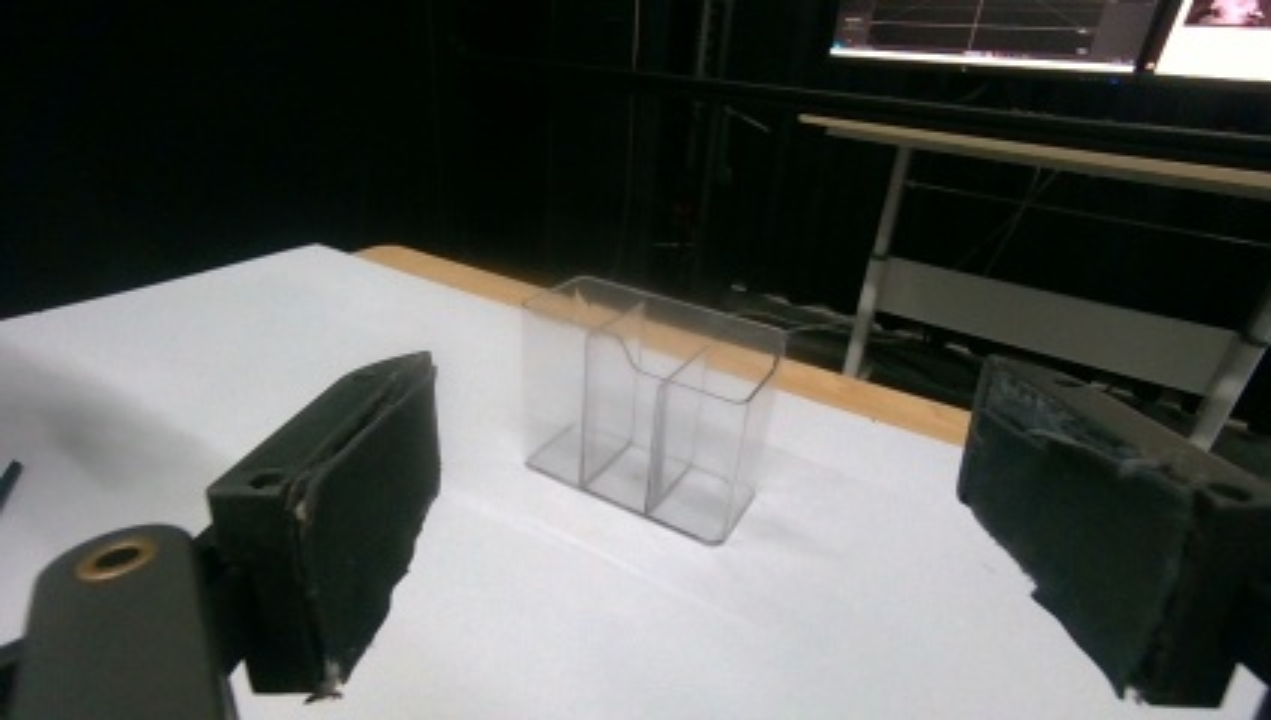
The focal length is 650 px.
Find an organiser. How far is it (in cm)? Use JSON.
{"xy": [625, 448], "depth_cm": 33.8}
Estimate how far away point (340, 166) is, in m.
1.439
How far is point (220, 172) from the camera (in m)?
1.214
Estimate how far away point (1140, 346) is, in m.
1.431
